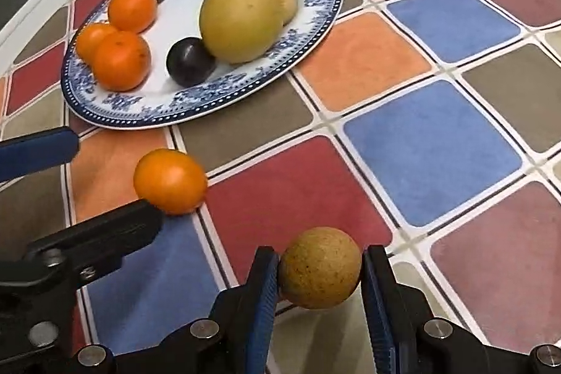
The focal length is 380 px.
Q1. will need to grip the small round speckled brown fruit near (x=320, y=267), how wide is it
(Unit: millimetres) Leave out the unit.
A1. 25

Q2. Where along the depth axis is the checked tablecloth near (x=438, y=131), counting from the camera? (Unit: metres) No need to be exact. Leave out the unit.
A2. 0.19

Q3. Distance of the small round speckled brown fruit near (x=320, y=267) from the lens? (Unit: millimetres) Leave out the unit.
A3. 111

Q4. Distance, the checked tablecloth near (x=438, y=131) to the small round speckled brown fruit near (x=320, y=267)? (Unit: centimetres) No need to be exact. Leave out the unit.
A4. 11

